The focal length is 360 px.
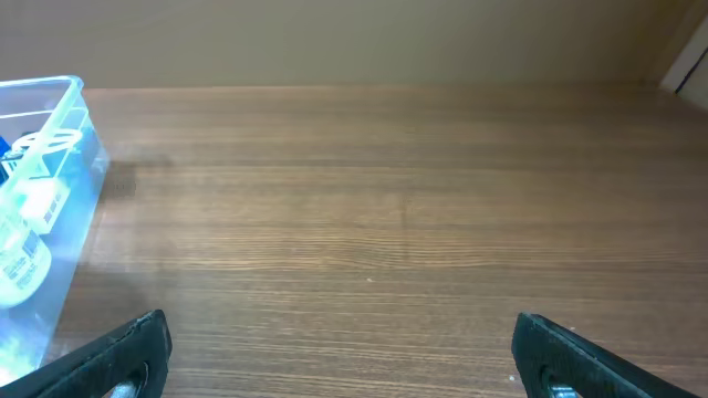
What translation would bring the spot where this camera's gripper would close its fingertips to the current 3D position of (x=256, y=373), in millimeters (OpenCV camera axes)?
(-62, 82, 142)

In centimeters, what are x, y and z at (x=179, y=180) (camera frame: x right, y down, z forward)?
(-19.0, -1.9, 39.6)

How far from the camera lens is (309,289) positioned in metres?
0.287

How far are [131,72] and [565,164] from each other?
651 millimetres

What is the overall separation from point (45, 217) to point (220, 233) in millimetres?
133

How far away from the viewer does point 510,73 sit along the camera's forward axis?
591 millimetres

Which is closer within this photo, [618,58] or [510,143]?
[510,143]

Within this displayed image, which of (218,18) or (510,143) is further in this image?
(218,18)

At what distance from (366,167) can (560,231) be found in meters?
0.207

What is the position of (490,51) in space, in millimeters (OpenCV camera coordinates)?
(223, -233, 568)

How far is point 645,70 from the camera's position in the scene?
591 mm

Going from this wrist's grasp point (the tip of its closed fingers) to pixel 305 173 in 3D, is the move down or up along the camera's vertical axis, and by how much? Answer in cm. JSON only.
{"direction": "up", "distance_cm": 6.3}

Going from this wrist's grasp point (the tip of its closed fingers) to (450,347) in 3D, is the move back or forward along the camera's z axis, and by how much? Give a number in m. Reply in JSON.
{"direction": "forward", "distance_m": 0.155}

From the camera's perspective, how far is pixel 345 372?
237 mm

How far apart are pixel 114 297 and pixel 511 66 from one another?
2.026ft

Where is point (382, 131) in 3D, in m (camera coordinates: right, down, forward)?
(0.042, -0.089, 0.477)

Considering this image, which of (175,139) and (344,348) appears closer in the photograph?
(344,348)

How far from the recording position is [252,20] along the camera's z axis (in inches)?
21.01

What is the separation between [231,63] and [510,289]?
0.516 metres

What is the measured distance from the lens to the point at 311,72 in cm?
58.5

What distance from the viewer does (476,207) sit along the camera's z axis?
0.363 meters

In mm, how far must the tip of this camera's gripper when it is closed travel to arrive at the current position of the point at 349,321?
180

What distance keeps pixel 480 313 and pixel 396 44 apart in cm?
43.7

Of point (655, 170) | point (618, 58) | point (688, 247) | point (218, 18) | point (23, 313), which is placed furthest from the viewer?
point (618, 58)

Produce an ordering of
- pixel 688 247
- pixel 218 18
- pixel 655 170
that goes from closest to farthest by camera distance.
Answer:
1. pixel 688 247
2. pixel 655 170
3. pixel 218 18

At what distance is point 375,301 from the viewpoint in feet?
0.916

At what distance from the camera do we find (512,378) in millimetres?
234
